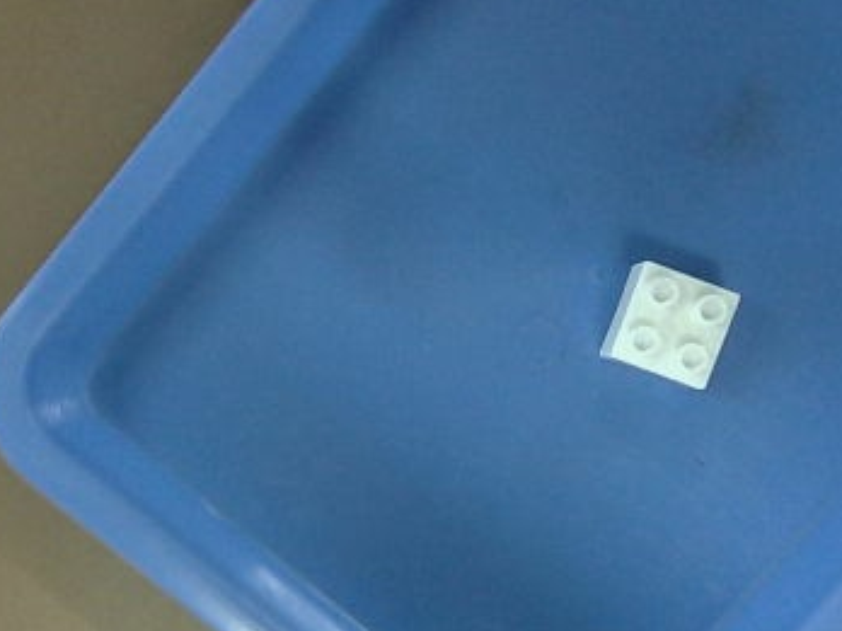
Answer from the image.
Can I get the width of the white block? I need it in millimeters.
34
The white block — depth? I need it in millimeters.
350
